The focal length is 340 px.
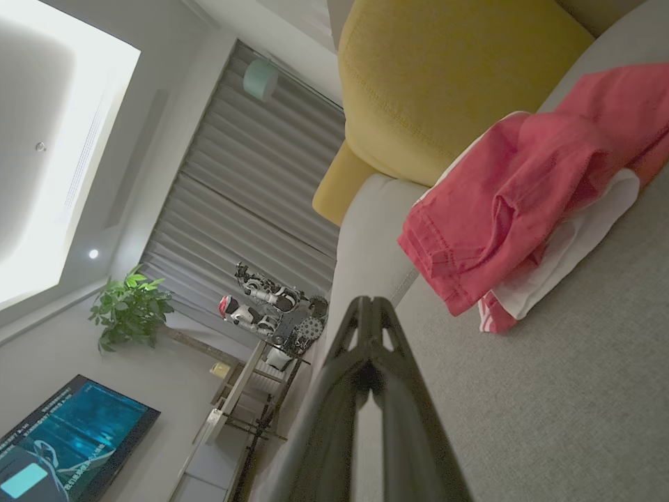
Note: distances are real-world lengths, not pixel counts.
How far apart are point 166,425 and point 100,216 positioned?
2.04 m

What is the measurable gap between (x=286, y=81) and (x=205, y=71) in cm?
76.3

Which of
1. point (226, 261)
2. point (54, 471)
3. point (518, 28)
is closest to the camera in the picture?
point (518, 28)

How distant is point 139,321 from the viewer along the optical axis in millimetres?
3398

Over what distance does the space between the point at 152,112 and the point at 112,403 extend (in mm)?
2544

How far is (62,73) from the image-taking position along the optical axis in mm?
2405

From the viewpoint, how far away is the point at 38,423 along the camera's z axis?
7.765 feet

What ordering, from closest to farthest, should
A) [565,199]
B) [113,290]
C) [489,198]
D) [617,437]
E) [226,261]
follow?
1. [617,437]
2. [565,199]
3. [489,198]
4. [113,290]
5. [226,261]

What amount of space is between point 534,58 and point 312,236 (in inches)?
135.83

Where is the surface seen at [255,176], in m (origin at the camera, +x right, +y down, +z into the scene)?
(-0.826, -0.784, 3.814)

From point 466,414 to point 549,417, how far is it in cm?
6.8

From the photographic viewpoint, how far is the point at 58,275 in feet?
10.76

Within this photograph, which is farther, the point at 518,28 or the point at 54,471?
the point at 54,471

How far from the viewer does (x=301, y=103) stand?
3613 mm

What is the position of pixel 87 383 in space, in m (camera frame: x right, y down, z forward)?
(-1.956, 1.056, 2.795)

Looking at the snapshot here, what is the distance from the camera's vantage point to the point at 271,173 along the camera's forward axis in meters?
3.80

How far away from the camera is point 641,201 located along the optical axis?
19.6 centimetres

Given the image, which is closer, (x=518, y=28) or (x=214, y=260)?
(x=518, y=28)

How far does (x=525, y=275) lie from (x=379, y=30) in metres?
0.48

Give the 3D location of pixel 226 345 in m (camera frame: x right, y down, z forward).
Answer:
(-1.253, 1.111, 4.088)

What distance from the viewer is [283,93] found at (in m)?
3.61

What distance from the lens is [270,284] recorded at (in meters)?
3.27

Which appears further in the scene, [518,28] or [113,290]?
[113,290]
